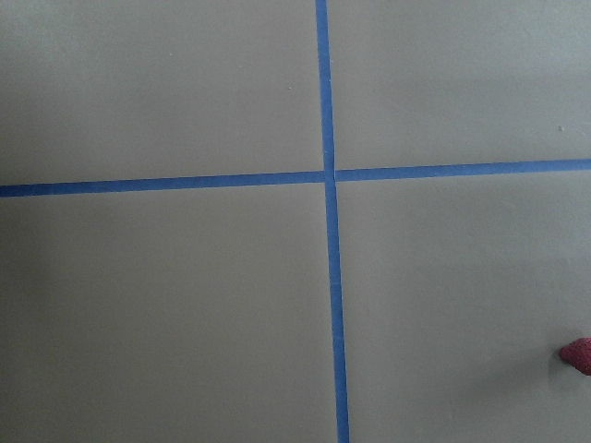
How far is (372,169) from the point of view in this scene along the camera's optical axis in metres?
0.375

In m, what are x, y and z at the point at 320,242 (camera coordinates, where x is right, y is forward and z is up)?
(0.022, 0.372, -0.016)

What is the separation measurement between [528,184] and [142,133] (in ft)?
1.113

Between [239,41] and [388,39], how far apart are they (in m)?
0.130

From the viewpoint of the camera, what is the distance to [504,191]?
0.376m

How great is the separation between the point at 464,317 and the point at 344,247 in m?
0.120

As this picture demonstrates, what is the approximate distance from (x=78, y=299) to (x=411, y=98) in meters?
0.337

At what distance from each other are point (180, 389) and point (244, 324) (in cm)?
7.7

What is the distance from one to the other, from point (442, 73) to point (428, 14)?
0.054 m

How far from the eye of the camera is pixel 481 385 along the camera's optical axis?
37.0cm

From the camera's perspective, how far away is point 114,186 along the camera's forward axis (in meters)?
0.370

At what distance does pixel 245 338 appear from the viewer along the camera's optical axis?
14.51 inches

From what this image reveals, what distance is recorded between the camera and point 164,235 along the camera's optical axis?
1.214 feet

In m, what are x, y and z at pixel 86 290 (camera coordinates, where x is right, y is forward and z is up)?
(-0.179, 0.368, -0.057)

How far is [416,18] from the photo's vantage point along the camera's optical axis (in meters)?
0.379

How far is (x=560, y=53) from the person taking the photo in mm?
380

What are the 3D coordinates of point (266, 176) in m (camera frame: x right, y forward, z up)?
(-0.026, 0.373, 0.041)

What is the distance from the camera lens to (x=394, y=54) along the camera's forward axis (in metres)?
0.378
